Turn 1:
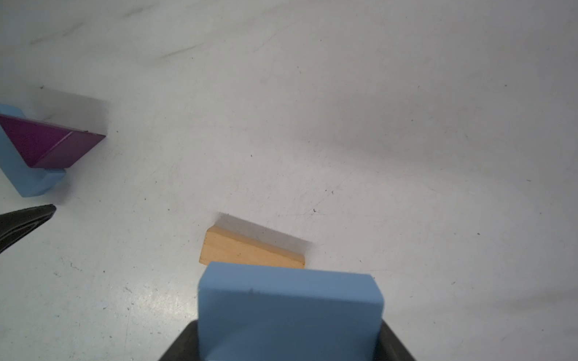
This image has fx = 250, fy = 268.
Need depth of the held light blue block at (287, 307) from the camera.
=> 7.7 centimeters
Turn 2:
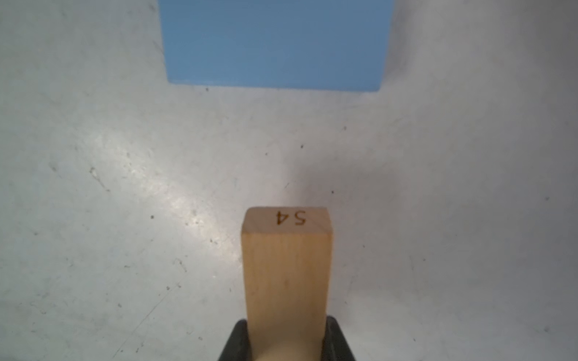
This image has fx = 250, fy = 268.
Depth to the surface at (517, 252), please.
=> 9.6 centimeters
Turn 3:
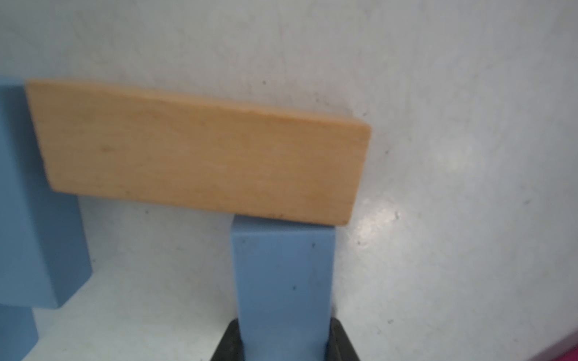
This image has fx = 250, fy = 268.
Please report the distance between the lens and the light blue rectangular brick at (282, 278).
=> 6.7 centimeters
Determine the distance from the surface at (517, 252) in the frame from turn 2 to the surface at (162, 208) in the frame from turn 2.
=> 14.3 centimeters
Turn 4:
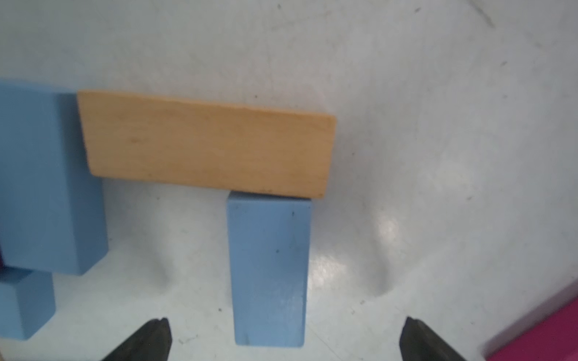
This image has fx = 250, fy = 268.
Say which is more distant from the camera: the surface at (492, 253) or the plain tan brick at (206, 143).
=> the surface at (492, 253)
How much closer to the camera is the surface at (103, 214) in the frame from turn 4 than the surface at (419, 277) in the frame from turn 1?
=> 9.1 centimeters
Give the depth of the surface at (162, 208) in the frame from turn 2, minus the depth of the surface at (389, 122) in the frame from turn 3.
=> 2.9 centimeters
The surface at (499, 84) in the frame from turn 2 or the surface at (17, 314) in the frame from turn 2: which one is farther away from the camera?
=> the surface at (17, 314) in the frame from turn 2
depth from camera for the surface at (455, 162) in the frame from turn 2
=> 8.7 centimeters
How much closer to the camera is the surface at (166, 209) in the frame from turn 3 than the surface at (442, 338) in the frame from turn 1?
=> 10.9 centimeters
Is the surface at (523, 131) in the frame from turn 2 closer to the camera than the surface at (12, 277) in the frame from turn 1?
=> yep
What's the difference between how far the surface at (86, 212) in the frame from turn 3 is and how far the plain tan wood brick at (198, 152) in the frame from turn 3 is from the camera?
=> 2.2 centimeters
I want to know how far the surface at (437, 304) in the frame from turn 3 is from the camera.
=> 9.1 centimeters
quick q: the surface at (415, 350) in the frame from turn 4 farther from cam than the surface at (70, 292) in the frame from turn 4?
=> nope
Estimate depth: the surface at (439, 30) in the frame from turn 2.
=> 7.6 centimeters
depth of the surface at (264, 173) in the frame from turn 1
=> 18.5 centimeters
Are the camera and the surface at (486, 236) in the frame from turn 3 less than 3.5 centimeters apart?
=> nope
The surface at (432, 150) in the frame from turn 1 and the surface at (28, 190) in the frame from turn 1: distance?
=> 29.6 centimeters
